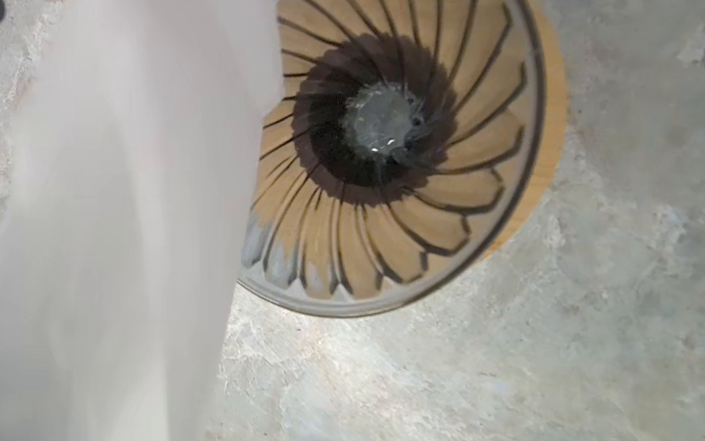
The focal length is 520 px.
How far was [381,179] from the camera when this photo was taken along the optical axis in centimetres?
20.6

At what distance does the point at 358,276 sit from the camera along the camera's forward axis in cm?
16.5

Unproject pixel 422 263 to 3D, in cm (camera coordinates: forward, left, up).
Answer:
(15.6, -1.7, -1.1)

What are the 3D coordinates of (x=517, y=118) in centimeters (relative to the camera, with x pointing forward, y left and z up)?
(14.6, -3.7, 2.3)

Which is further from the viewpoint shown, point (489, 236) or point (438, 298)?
point (438, 298)

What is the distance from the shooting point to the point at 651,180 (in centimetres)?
28.5

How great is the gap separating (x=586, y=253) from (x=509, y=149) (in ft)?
0.543

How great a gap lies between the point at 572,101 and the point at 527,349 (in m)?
0.116

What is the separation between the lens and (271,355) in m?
0.353

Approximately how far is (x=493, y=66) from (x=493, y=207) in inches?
1.37

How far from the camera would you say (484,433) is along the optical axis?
1.048 ft

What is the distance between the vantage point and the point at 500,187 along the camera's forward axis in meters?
0.147

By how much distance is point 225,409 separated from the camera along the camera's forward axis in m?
0.368

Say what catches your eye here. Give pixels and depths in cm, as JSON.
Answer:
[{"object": "dripper", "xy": [405, 104], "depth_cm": 21.2}]

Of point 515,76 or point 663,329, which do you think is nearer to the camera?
point 515,76

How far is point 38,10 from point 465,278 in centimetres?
37.5

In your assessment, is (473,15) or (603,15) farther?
(603,15)

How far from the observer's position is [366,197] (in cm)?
20.2
